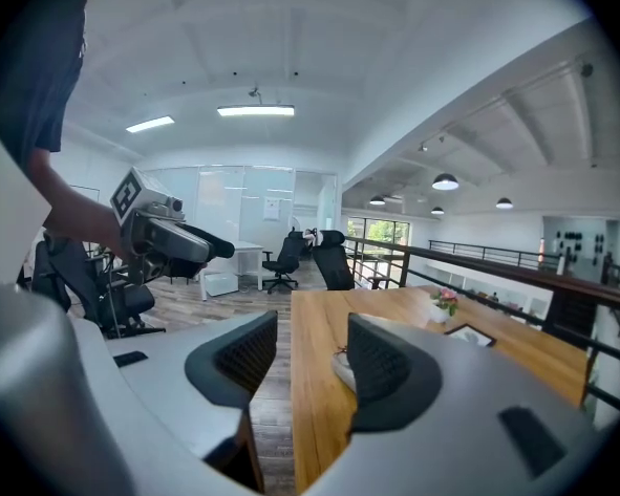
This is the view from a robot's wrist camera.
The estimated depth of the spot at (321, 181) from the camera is 346cm.
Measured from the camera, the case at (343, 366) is 32cm away.
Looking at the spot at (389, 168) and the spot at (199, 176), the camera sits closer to the spot at (199, 176).
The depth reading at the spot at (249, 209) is 315cm.
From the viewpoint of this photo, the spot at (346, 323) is 55cm away.
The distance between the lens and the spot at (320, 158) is 314cm.
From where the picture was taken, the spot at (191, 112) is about 220cm away.
